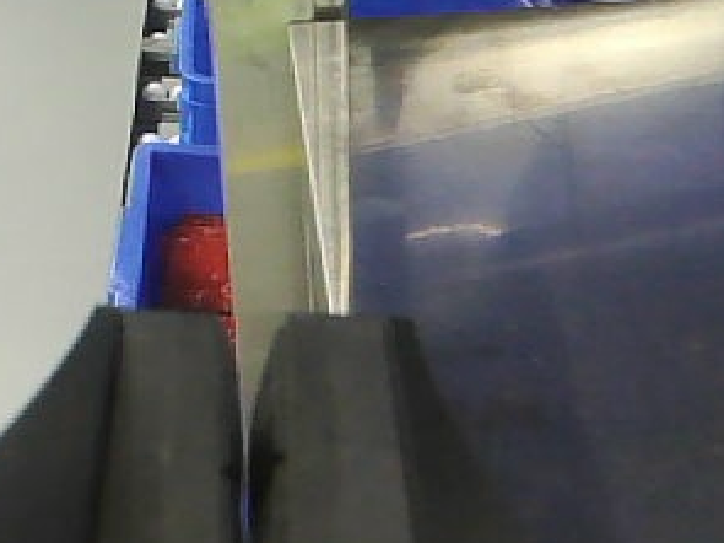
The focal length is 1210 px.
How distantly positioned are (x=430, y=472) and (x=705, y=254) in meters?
0.300

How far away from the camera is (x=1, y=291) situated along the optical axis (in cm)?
160.9

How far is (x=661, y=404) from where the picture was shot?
31.7 cm

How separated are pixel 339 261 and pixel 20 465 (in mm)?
283

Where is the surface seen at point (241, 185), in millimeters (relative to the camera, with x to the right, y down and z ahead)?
(-56, -40, 564)

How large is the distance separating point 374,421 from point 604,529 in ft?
0.628

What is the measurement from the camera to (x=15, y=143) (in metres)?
1.954

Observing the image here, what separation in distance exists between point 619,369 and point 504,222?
7.7cm

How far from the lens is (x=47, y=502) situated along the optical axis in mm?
84

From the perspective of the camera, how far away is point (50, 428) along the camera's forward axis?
0.304ft

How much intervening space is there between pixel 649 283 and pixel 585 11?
21.7cm

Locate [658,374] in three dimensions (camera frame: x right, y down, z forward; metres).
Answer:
(0.075, 0.025, 0.326)

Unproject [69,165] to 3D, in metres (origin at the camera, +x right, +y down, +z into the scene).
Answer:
(-0.469, -0.167, 1.912)

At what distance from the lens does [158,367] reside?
0.104 m

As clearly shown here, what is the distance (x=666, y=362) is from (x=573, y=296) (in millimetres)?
35

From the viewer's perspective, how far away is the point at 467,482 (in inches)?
3.72

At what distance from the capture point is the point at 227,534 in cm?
8.8

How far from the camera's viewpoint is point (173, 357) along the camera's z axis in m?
0.106
